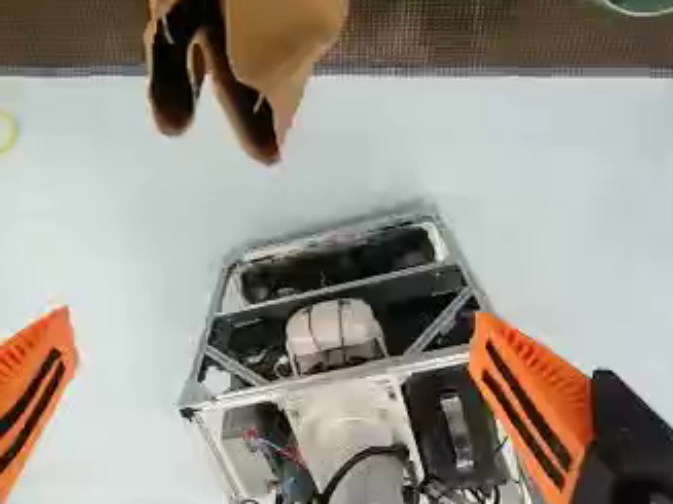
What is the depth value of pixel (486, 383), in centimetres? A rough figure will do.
18 cm

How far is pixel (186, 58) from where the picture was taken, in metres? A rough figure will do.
0.17 m

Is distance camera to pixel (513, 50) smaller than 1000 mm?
yes

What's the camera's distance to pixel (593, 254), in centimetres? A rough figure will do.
133 cm

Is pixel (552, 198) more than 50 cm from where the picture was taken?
yes

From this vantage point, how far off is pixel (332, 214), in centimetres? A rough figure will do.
125 cm

